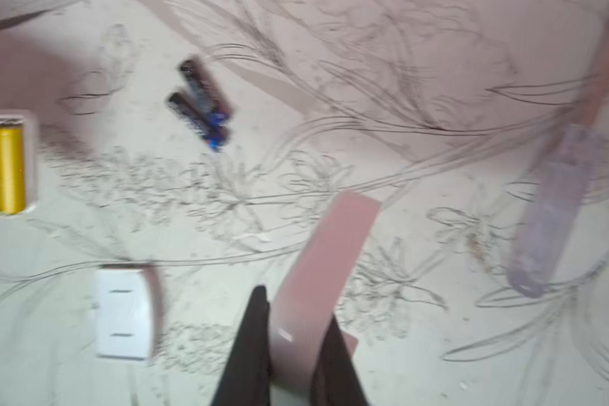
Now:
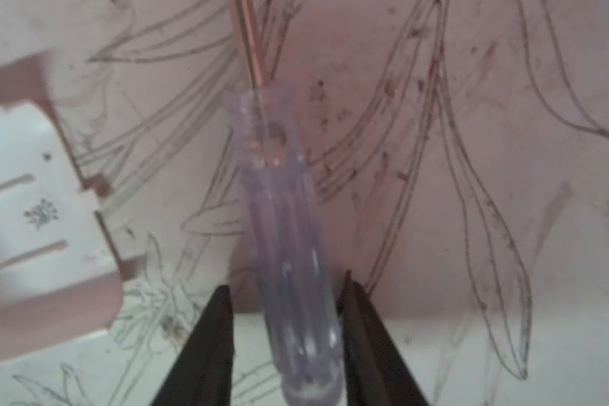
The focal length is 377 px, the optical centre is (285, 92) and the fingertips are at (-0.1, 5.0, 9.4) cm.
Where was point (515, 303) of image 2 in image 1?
out of view
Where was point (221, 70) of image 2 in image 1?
[555, 117]
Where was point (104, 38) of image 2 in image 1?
[499, 82]
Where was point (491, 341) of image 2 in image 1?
out of view
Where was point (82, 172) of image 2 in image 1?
[458, 139]
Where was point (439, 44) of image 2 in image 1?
out of view
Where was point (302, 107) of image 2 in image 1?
[594, 149]
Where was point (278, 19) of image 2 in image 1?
[595, 103]
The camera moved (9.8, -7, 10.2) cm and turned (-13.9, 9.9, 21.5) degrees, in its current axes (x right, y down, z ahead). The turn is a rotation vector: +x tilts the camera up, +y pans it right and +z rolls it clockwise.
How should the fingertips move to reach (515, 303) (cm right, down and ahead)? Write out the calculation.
Same point in image 1: out of view, so can't triangulate
Depth ≈ 9.5 cm
Right of the camera ≈ 5.8 cm
Down from the camera ≈ 5.0 cm
Offset = (right, down, depth) - fingertips = (5.8, 5.0, 9.5) - (-0.1, 5.0, 9.4) = (5.9, 0.0, 0.1) cm
Between the fingers? no
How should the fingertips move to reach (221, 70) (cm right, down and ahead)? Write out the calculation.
Same point in image 1: (555, 117)
Lens distortion: small
Corrected for the turn = (555, 117) rotated by (13.9, -9.9, -21.5) degrees = (451, -55)
Parallax in x = 451 - 221 = 230 px
Pixels from centre = 451 - 285 = 166 px
Depth = (focal length × move right - pixels from centre × move ahead) / parallax = (377 × 9.8 - 166 × 10.2) / 230 = (3694.6 - 1693.2) / 230 = 2001.4 / 230 = 8.7 cm
Right of the camera = (x - centre x) × depth / focal length = (221 - 285) × 8.7 / 377 = -1.5 cm
Down from the camera = (y - centre y) × depth / focal length = (70 - 92) × 8.7 / 377 = -0.5 cm
Offset = (right, down, depth) - fingertips = (-1.5, -0.5, 8.7) - (-0.1, 5.0, 9.4) = (-1.4, -5.5, -0.7) cm
Between the fingers? no
